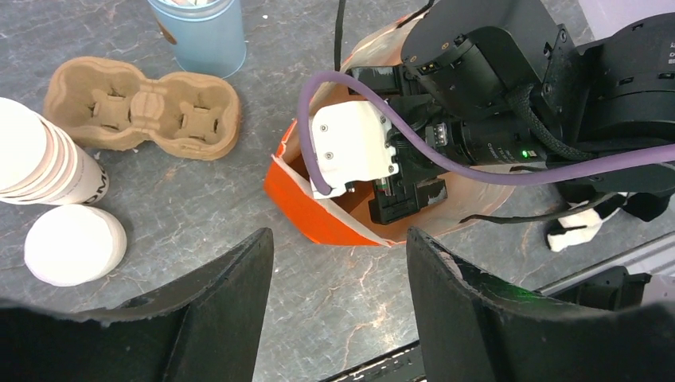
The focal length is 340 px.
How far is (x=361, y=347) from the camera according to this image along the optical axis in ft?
1.589

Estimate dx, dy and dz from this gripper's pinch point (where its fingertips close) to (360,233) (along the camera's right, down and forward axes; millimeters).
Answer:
(15, 13, 113)

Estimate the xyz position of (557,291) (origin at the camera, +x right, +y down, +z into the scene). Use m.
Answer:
(0.353, 0.164, 0.562)

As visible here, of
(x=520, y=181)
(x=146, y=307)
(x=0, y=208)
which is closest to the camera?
(x=146, y=307)

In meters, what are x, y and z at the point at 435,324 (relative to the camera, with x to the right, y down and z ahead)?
(0.028, 0.040, 0.104)

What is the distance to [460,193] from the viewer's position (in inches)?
14.72

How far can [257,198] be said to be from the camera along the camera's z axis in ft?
1.619

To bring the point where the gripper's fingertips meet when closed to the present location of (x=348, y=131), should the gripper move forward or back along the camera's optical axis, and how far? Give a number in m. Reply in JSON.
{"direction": "forward", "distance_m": 0.095}

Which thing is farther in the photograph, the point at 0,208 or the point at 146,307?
the point at 0,208

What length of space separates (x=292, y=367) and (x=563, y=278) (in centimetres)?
45.9

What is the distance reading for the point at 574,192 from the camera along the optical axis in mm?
563

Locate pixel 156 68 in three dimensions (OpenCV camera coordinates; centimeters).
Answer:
(-27.3, -18.0, 49.9)

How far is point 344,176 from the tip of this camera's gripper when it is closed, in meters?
0.101

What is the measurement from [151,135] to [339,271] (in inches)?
11.93

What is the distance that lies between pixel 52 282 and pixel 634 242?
88.5 cm

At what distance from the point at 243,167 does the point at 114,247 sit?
18.8cm

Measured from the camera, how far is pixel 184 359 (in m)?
0.065

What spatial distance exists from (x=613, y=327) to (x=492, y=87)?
0.171m

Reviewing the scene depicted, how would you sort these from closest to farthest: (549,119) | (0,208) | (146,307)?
1. (146,307)
2. (549,119)
3. (0,208)

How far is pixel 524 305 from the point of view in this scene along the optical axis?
0.069 m

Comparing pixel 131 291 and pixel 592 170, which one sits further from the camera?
pixel 131 291

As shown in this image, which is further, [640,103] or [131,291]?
[131,291]

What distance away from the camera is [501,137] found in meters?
0.209

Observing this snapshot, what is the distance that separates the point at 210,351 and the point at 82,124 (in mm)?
473

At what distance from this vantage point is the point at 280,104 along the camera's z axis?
1.731 ft

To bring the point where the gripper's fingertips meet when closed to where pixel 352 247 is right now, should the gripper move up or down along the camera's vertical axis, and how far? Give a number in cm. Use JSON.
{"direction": "down", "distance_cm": 6.2}

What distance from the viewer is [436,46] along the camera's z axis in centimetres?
17.9
